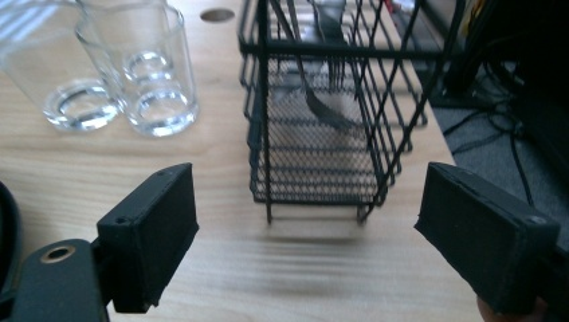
Under 20 cm from the camera, pixel (466,256)?
[A] No [B] Yes
[B] Yes
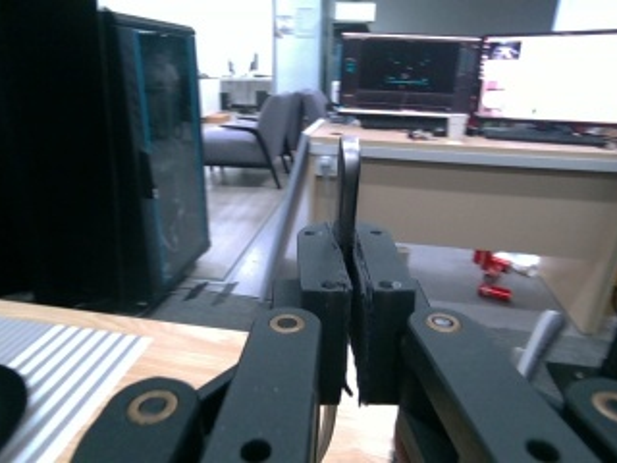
Under 70 cm from the camera, pixel (99,118)?
[A] Yes [B] No
[B] No
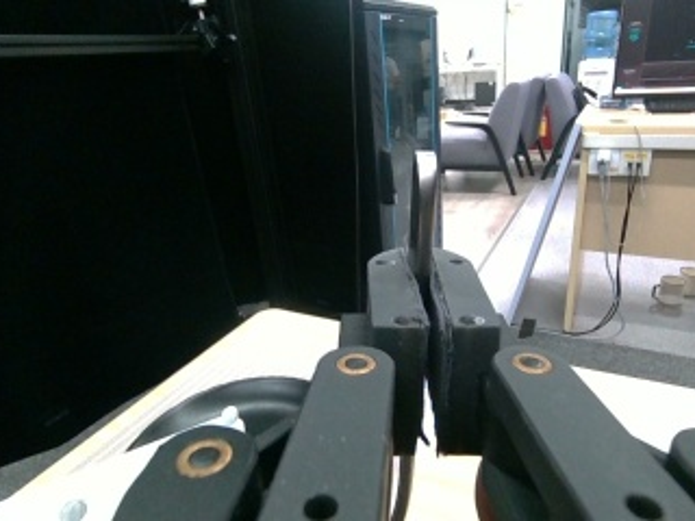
Under 100 cm from the camera, pixel (148,361)?
[A] Yes [B] No
[B] No
